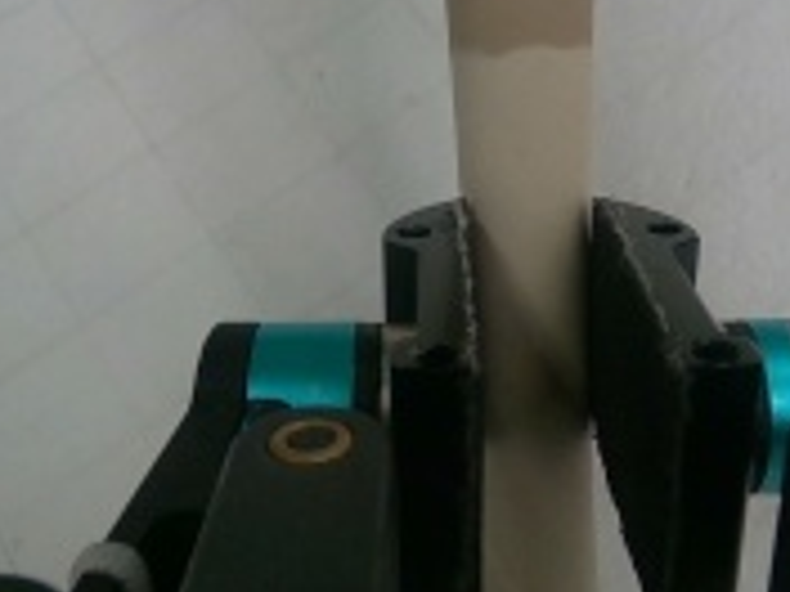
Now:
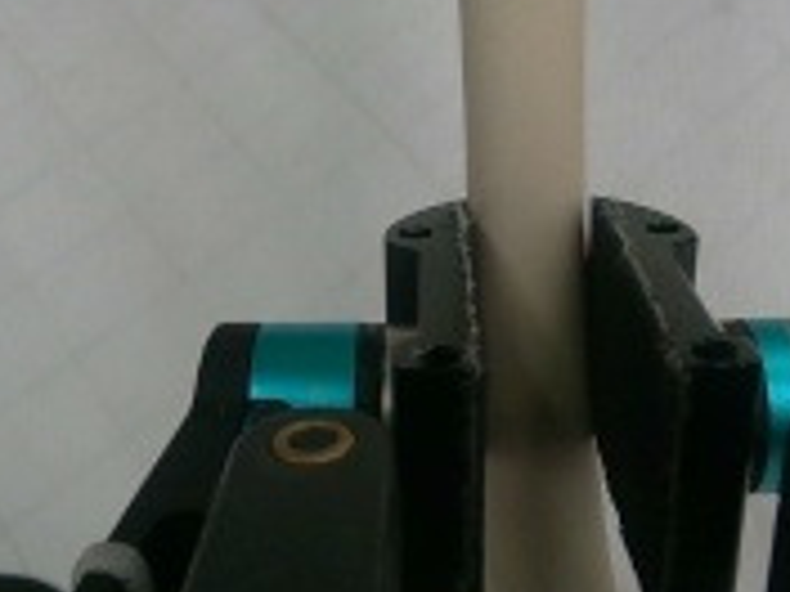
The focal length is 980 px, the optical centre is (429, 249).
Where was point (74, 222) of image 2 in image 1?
[32, 75]
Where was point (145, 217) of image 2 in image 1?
[113, 73]
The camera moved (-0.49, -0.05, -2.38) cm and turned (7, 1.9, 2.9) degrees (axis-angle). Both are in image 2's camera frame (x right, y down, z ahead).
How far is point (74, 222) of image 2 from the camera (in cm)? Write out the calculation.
In image 1: (32, 75)
Lens distortion: small
Without the rotation = (32, 75) rotated by (-7, -1.9, -2.9) degrees = (-6, 216)
Parallax in x = -6 - 74 = -80 px
Pixels from centre = -6 - 429 = -435 px
Depth = (focal length × move right - pixels from centre × move ahead) / parallax = (980 × (-0.49) - (-435) × (-2.38)) / (-80) = (-480.2 - 1035.3) / (-80) = -1515.5 / (-80) = 18.9 cm
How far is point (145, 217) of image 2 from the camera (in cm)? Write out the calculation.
In image 1: (113, 73)
Lens distortion: small
Without the rotation = (113, 73) rotated by (-7, -1.9, -2.9) degrees = (76, 210)
Parallax in x = 76 - 145 = -69 px
Pixels from centre = 76 - 429 = -353 px
Depth = (focal length × move right - pixels from centre × move ahead) / parallax = (980 × (-0.49) - (-353) × (-2.38)) / (-69) = (-480.2 - 840.14) / (-69) = -1320.34 / (-69) = 19.1 cm
